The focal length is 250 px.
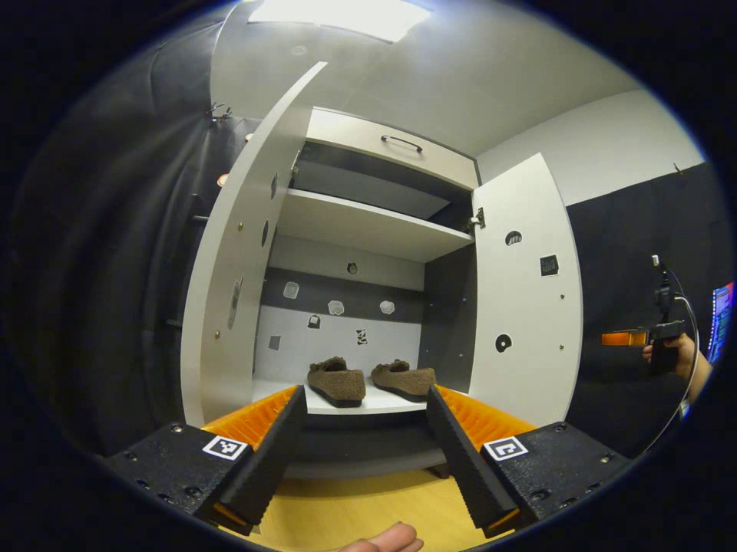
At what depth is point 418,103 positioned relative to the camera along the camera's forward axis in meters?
1.445

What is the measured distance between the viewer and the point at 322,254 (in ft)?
2.240

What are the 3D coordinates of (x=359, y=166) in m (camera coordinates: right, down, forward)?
(-0.022, -0.314, 0.564)

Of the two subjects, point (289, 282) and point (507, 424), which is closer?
point (507, 424)

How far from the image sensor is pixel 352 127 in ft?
1.693

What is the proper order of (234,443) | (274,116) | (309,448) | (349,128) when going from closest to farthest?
(234,443) < (274,116) < (309,448) < (349,128)

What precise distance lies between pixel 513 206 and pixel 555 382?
405 millimetres

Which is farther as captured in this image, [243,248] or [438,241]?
[438,241]

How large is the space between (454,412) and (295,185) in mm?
724

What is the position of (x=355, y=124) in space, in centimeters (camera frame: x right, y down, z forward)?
(-3.2, -44.7, 52.4)

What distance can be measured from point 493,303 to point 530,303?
0.336 ft

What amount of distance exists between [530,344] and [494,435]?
365 mm

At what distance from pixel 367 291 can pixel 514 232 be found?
0.435m

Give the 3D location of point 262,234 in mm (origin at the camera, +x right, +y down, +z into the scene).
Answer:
(-133, -59, 283)

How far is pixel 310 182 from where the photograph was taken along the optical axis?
0.646 m

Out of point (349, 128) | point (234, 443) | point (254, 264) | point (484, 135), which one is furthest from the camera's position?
point (484, 135)

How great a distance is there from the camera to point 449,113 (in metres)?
1.501

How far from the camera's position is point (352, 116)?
1.735 feet

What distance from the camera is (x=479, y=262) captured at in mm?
537

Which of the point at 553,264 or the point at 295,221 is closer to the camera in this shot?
the point at 553,264

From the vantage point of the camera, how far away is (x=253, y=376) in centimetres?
51.3

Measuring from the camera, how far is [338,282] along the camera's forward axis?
683 millimetres

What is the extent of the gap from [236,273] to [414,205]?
0.643 meters
